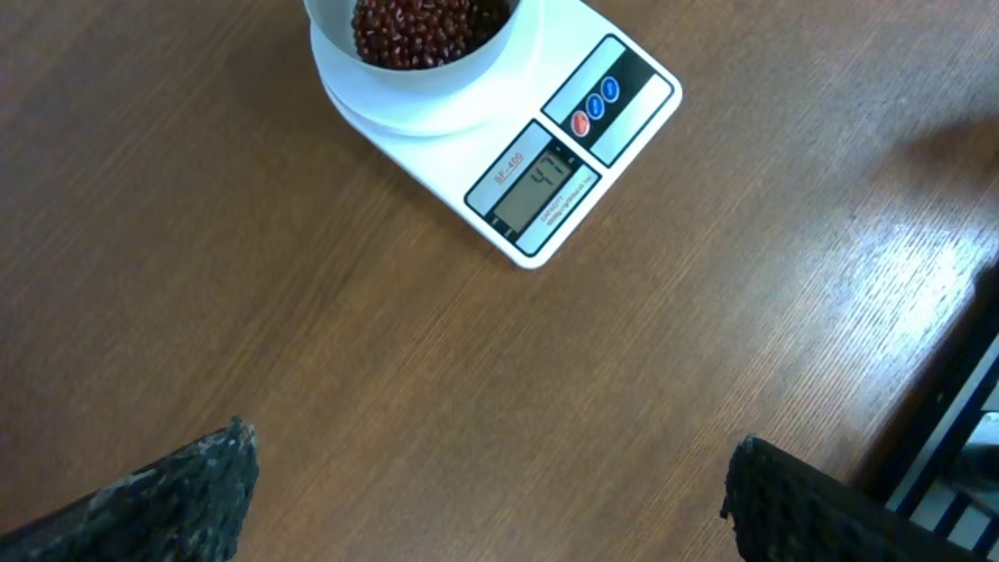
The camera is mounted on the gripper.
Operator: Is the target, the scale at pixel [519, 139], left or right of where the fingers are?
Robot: right
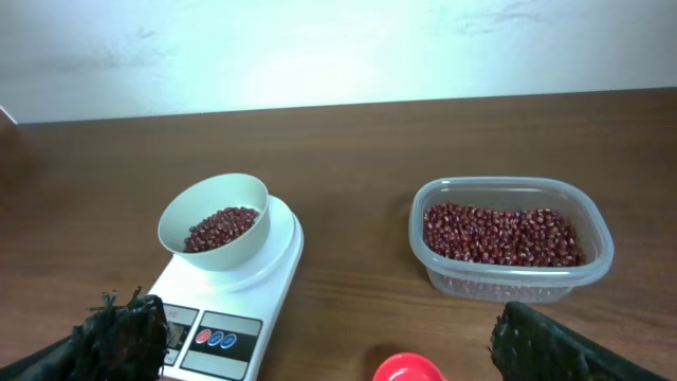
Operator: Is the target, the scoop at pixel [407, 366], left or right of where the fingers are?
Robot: right
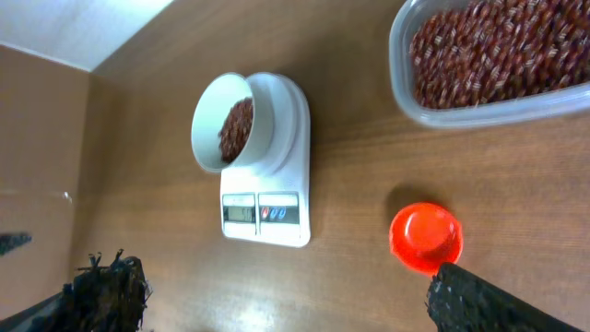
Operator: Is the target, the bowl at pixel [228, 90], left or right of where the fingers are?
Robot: left
